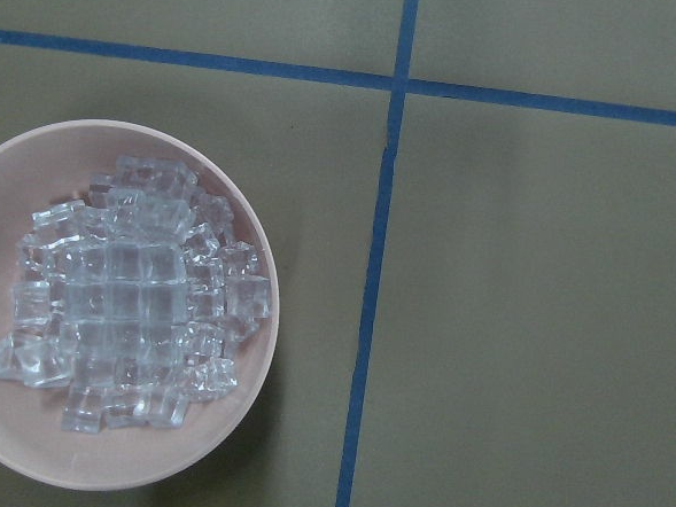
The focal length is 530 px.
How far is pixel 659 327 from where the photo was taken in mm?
375

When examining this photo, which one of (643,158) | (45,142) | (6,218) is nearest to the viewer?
(45,142)

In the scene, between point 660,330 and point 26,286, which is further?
point 660,330

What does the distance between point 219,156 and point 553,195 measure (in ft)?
0.782

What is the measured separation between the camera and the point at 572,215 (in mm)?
374

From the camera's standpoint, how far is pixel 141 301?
32.3 cm

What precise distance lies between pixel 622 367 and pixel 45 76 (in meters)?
0.462

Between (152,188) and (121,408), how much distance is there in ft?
0.457

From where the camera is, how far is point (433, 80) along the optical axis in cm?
37.3

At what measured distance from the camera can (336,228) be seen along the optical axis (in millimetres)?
378

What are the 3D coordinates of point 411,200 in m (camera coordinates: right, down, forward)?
(0.052, -0.038, 0.376)

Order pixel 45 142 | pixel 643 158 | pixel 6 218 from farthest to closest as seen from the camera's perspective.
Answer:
pixel 643 158 → pixel 6 218 → pixel 45 142

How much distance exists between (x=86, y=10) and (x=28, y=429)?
0.287m

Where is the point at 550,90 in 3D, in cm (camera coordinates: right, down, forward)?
(14.9, -11.5, 37.1)

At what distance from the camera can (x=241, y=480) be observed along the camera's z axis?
1.266 ft

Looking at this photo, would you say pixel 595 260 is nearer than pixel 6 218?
No

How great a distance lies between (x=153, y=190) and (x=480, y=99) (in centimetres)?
23.0

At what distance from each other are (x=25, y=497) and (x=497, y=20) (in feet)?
1.587

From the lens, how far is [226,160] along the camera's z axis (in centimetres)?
37.9

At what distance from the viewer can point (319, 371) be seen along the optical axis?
1.253ft

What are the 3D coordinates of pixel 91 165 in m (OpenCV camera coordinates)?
(-0.153, -0.054, 0.328)

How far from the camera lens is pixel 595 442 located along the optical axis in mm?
378

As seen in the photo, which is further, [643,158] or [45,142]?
[643,158]
